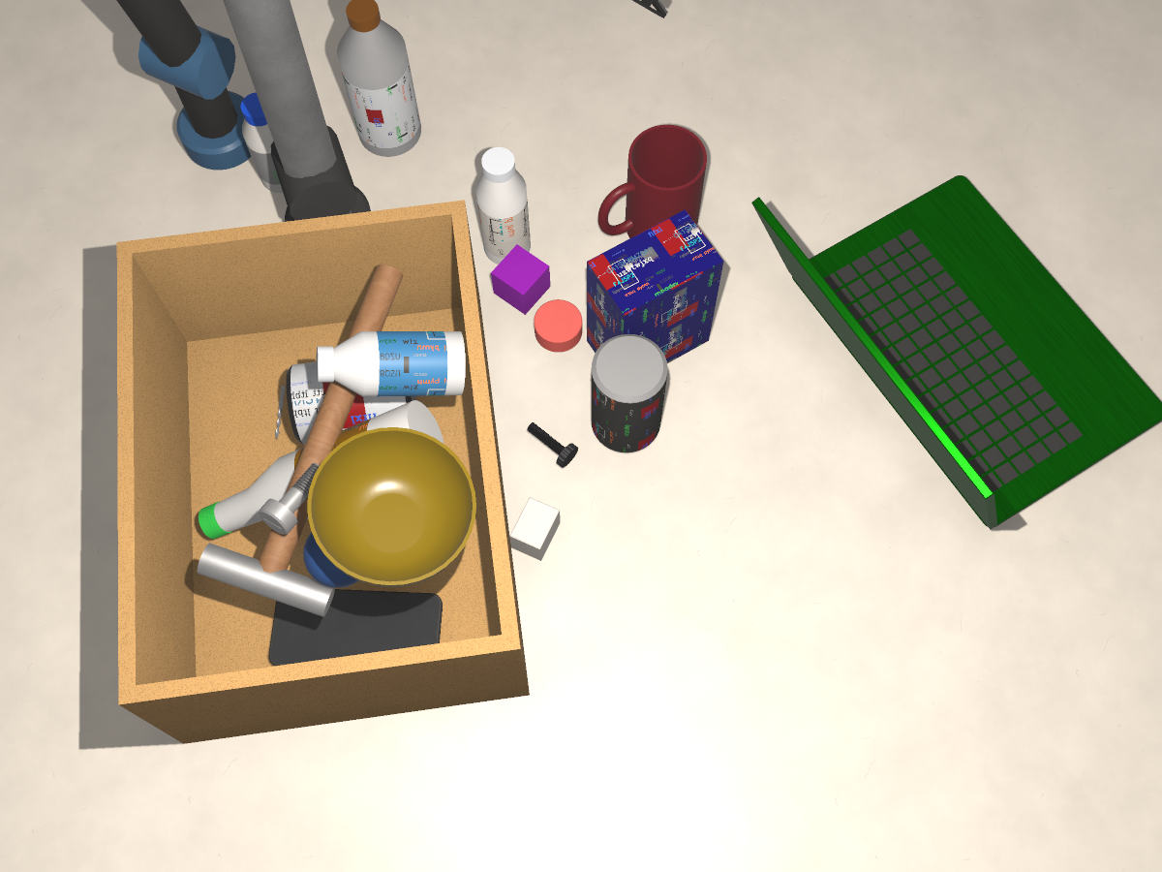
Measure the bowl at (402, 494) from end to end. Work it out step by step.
Actual span ≈ 13.0 cm
Opposite edges: (333, 564), (448, 449)
Apparent span = √((448 − 333)² + (564 − 449)²) = 163 px
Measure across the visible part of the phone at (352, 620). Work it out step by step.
Actual span ≈ 14.9 cm
Opposite edges: (272, 632), (441, 608)
Apparent span = √((441 − 272)² + (632 − 608)²) = 171 px
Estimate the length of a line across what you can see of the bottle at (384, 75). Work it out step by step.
Actual span ≈ 6.4 cm
Opposite edges: (344, 85), (409, 69)
Apparent span = √((409 − 344)² + (85 − 69)²) = 67 px
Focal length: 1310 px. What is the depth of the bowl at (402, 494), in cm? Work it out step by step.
Distance = focal length × actual span ÷ apparent span = 1310 × 13.0 ÷ 163 = 104.5 cm
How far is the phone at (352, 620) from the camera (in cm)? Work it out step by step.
Distance = focal length × actual span ÷ apparent span = 1310 × 14.9 ÷ 171 = 114.1 cm
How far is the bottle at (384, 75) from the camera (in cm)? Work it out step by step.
Distance = focal length × actual span ÷ apparent span = 1310 × 6.4 ÷ 67 = 125.1 cm
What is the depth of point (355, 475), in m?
1.07
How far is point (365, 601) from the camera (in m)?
1.16
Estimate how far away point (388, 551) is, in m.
1.06
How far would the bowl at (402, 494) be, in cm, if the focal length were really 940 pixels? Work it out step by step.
Distance = focal length × actual span ÷ apparent span = 940 × 13.0 ÷ 163 = 75.0 cm
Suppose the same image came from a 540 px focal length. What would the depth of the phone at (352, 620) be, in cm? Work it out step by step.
Distance = focal length × actual span ÷ apparent span = 540 × 14.9 ÷ 171 = 47.1 cm
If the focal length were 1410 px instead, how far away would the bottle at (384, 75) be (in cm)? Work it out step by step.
Distance = focal length × actual span ÷ apparent span = 1410 × 6.4 ÷ 67 = 134.7 cm
